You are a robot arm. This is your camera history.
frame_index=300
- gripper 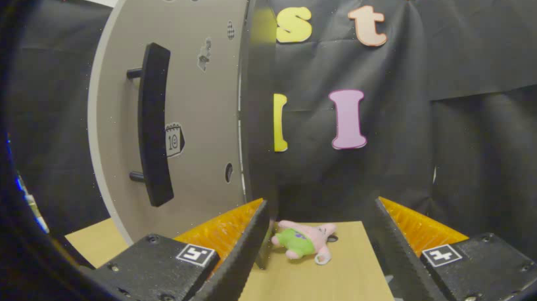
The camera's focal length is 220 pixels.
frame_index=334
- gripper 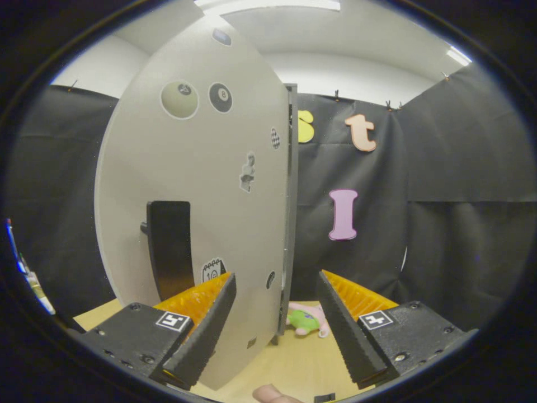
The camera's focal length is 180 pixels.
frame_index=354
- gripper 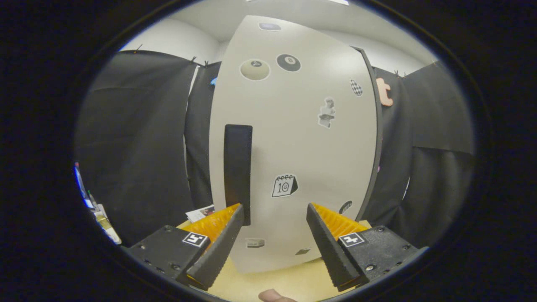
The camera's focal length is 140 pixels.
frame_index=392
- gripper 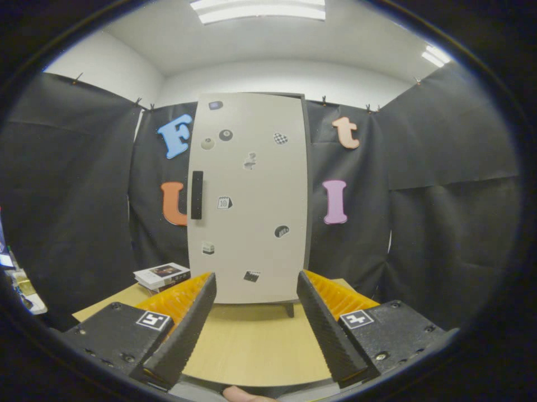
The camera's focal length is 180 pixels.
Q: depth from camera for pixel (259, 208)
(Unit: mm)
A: 503 mm.
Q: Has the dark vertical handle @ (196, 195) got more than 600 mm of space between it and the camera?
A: No.
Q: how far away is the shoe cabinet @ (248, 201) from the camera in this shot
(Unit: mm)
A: 500 mm.
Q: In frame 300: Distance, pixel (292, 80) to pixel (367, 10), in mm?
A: 561 mm.
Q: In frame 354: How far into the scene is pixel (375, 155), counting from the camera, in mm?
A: 267 mm.
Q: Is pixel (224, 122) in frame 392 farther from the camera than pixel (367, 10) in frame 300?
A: No.
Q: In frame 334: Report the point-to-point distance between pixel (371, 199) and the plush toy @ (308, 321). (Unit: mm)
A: 732 mm.
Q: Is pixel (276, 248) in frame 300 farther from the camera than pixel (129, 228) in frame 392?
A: No.
